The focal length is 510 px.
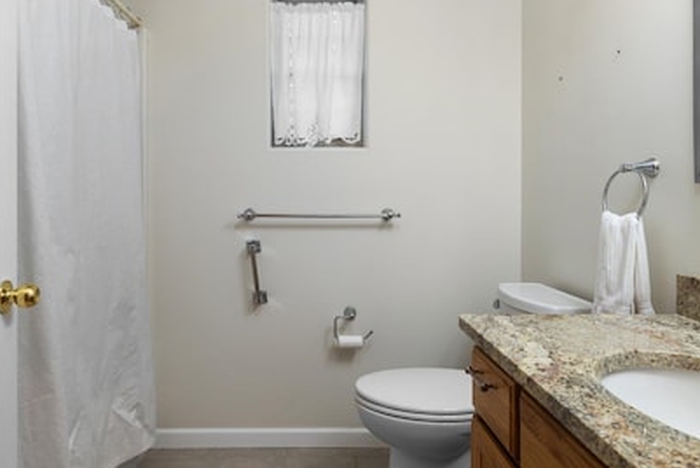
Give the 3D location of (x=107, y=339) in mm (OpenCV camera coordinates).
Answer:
(-815, 350, 1672)

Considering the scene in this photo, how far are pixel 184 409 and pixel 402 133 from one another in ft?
5.04

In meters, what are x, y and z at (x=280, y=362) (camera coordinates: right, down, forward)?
(-0.31, 0.56, 2.24)

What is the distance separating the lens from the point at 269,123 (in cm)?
217

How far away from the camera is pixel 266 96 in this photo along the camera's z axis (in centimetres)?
215

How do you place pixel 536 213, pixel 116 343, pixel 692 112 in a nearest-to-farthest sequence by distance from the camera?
pixel 692 112
pixel 116 343
pixel 536 213

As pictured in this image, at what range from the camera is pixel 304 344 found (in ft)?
7.36

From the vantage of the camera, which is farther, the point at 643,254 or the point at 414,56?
the point at 414,56

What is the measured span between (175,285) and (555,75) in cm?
175

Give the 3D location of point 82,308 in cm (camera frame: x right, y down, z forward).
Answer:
(-79, 22, 147)

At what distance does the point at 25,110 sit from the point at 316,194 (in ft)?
4.06

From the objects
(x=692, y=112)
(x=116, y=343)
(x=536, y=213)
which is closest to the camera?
(x=692, y=112)

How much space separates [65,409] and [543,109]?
1.91m

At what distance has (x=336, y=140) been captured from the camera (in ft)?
7.53

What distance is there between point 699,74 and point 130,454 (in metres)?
2.07

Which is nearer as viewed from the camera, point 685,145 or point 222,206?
point 685,145

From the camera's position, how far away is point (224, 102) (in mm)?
2133

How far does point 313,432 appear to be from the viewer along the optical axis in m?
2.27

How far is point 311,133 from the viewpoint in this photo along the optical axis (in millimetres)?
2271

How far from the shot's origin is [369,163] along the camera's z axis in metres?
2.20

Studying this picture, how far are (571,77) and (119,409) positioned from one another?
1.97 metres

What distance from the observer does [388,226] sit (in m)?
2.23

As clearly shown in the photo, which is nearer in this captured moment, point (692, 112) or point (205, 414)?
point (692, 112)
